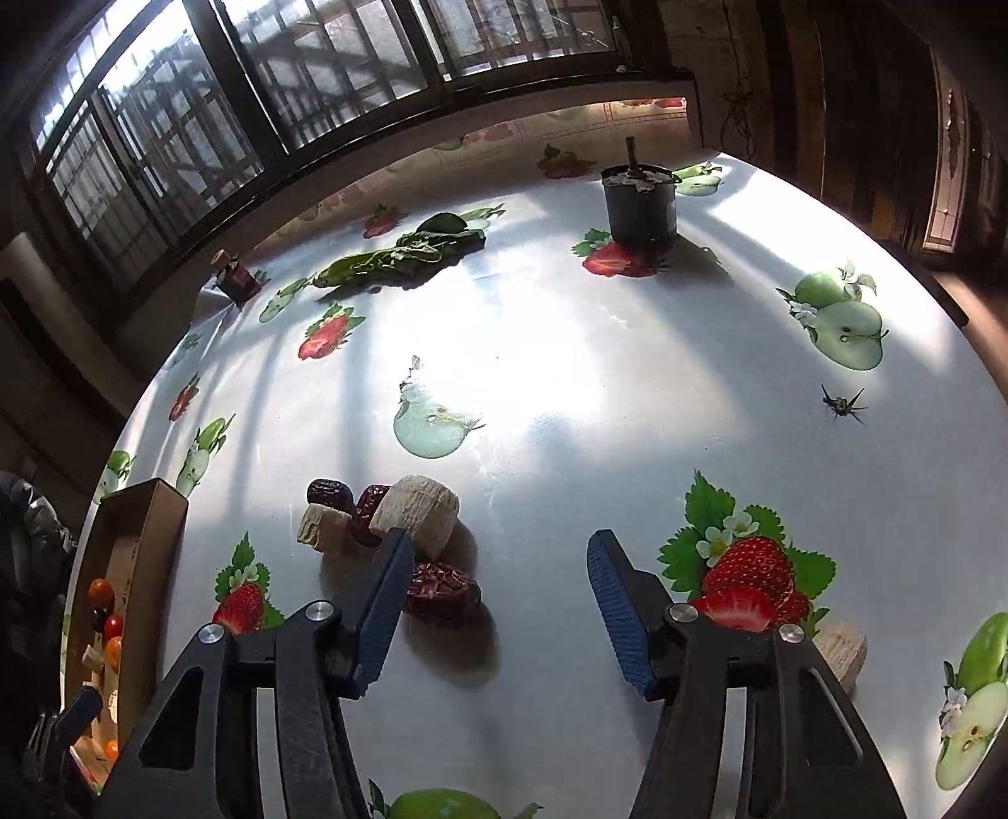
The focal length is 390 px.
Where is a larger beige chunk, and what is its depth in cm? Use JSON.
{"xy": [421, 507], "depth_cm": 15.5}
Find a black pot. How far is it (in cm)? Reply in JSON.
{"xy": [642, 217], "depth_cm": 24.5}
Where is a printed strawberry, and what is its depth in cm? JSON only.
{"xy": [754, 561], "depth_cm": 12.5}
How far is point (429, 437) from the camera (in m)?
0.214
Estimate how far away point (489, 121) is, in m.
0.840
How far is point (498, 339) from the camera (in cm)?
24.6
